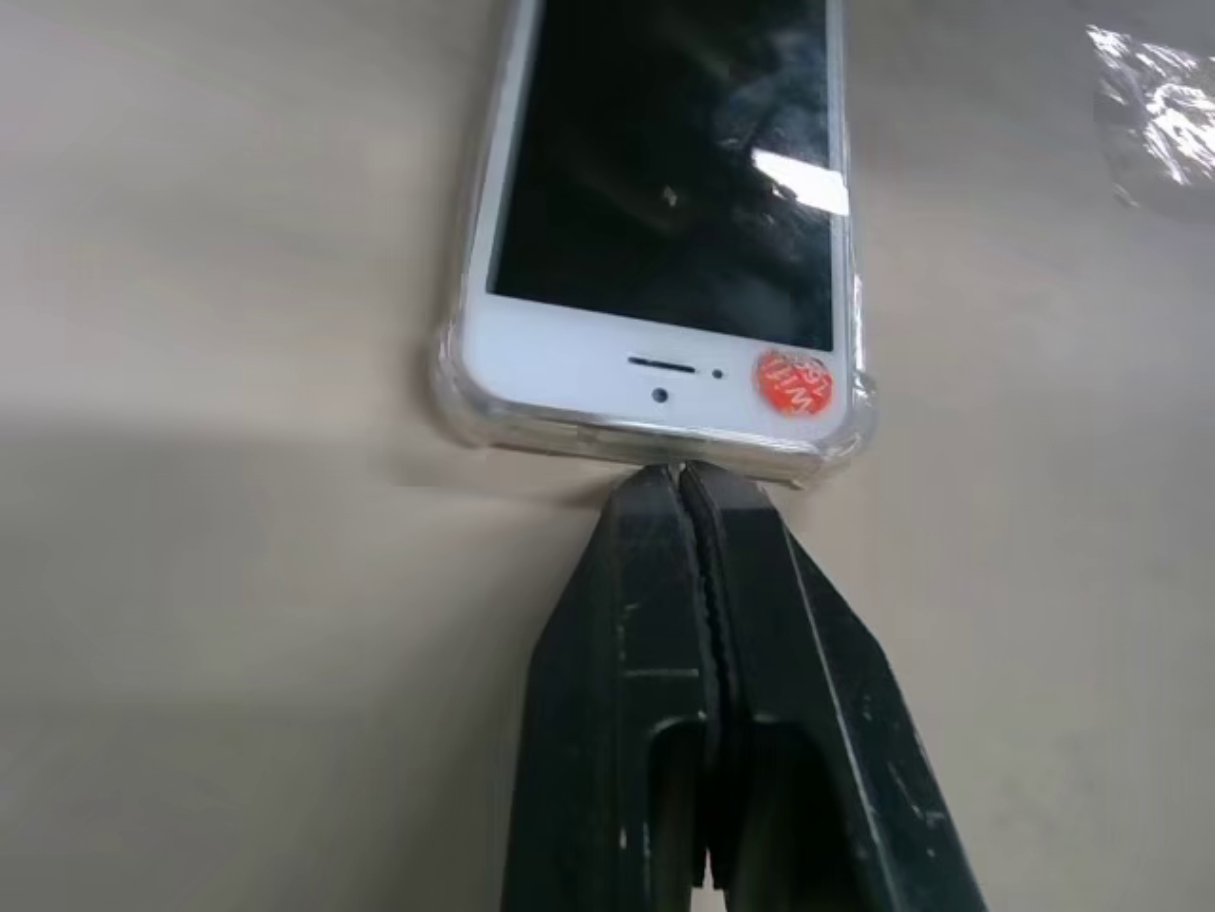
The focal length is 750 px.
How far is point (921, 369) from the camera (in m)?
0.115
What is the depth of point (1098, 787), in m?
0.094
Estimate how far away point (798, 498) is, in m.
0.102
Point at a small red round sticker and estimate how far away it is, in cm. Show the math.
Pixel: (794, 380)
Edges: (755, 377), (832, 396)
Size in pixels = √((832 − 755)² + (396 − 377)²) = 79 px
True size ≈ 1.2 cm
Distance from the camera = focal length × true size ÷ size in pixels = 750 × 1.2 ÷ 79 = 11.4 cm
